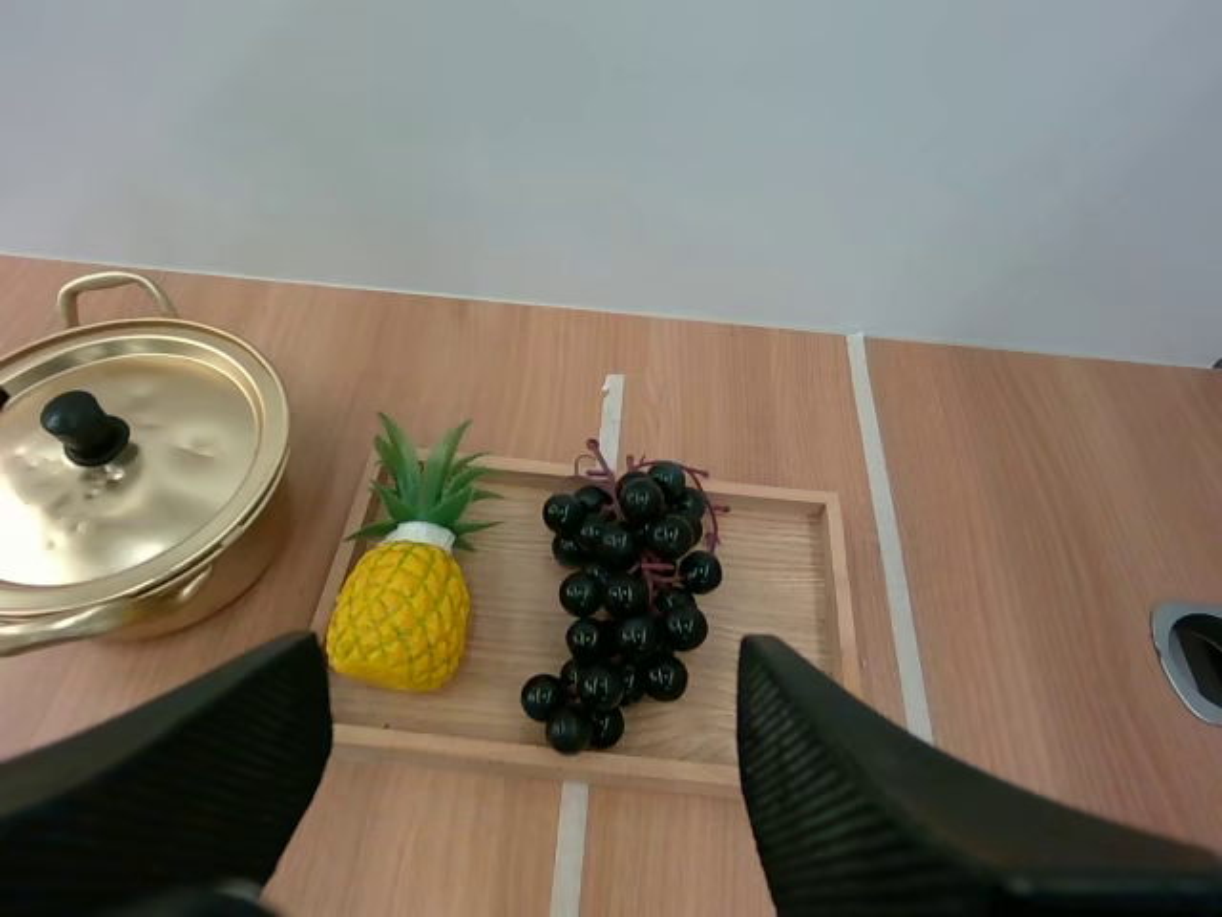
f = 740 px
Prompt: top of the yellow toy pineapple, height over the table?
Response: It reaches 6.6 centimeters.

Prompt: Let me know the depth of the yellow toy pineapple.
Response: Close to 31.1 centimeters.

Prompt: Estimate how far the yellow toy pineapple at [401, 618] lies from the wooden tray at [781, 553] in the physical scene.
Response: Just about 20.3 centimeters.

